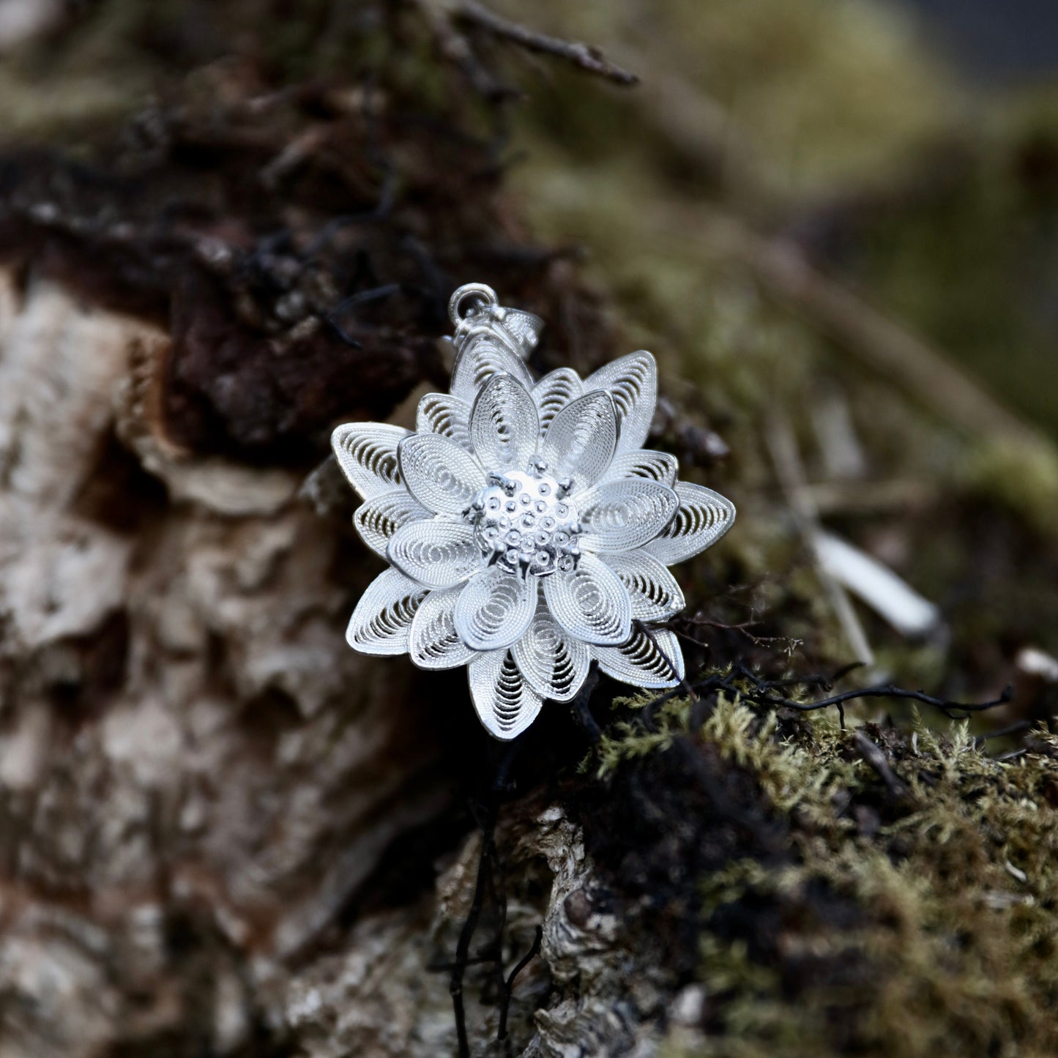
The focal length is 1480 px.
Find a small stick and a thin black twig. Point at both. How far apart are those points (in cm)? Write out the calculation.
Small stick: pixel (511, 982), depth ≈ 13.3 cm
Thin black twig: pixel (774, 699), depth ≈ 13.3 cm
Gap in the image plane ≈ 3.5 cm
Depth gap = 13.3 − 13.3 = 0.0 cm
Distance = √(gap in the image plane² + depth gap²) = √(3.5² + 0.0²) = 3.5 cm
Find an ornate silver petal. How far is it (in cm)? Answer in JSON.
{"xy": [630, 395], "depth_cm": 14.4}
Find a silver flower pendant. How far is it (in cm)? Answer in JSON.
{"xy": [525, 522], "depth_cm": 13.8}
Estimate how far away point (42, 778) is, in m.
0.17
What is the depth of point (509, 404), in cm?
13.9
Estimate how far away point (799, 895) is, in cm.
11.9
